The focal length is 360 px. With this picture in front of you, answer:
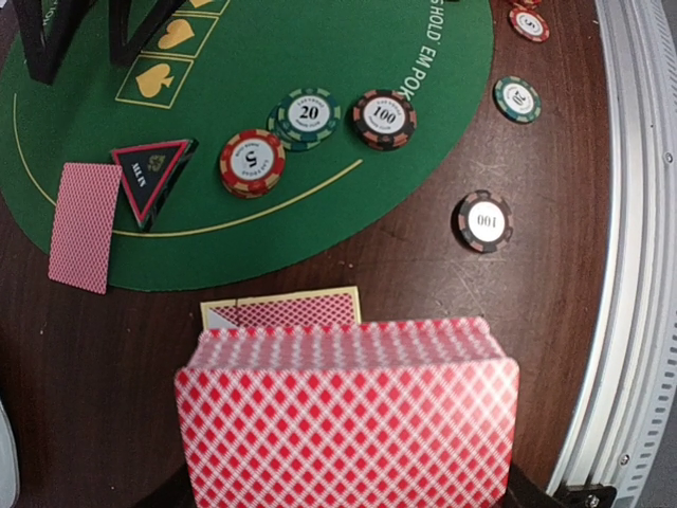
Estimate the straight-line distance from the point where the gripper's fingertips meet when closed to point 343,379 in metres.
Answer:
0.050

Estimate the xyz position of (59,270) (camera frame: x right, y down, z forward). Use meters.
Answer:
(-0.213, 0.004, 0.204)

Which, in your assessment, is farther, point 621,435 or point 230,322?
point 621,435

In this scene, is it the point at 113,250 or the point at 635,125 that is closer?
the point at 113,250

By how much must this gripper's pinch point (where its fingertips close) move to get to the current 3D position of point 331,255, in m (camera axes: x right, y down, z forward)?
(-0.011, -0.059, 0.123)

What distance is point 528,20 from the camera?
234mm

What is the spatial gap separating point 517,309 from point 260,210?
0.589ft

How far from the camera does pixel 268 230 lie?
21.3 centimetres

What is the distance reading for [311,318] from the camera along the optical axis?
0.193m

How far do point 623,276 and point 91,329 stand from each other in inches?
15.84

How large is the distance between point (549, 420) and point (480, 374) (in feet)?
0.727

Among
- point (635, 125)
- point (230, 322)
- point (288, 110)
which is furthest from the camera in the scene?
point (635, 125)

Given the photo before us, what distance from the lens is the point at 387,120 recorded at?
21.1 centimetres

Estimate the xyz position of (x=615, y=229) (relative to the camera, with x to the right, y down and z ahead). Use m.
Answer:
(0.212, -0.028, 0.226)

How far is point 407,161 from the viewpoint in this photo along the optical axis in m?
0.220

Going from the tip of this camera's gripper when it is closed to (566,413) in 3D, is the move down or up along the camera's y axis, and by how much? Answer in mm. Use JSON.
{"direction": "down", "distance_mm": 58}

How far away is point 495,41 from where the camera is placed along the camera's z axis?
0.233m

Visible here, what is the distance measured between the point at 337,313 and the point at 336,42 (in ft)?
0.623

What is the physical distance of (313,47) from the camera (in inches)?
8.78

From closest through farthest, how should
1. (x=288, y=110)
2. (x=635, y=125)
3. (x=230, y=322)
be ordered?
(x=230, y=322) < (x=288, y=110) < (x=635, y=125)

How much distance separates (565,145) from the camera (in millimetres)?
229

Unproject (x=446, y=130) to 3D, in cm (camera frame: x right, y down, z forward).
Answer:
(6.7, -9.0, 22.3)

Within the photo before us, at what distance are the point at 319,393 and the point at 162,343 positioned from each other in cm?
19.3

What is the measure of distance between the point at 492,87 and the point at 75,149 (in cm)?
32.3

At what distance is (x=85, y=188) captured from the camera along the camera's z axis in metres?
0.203

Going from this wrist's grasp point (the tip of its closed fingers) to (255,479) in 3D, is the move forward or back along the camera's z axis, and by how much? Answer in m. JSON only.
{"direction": "back", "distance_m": 0.037}

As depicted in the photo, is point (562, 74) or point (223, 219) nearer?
point (223, 219)
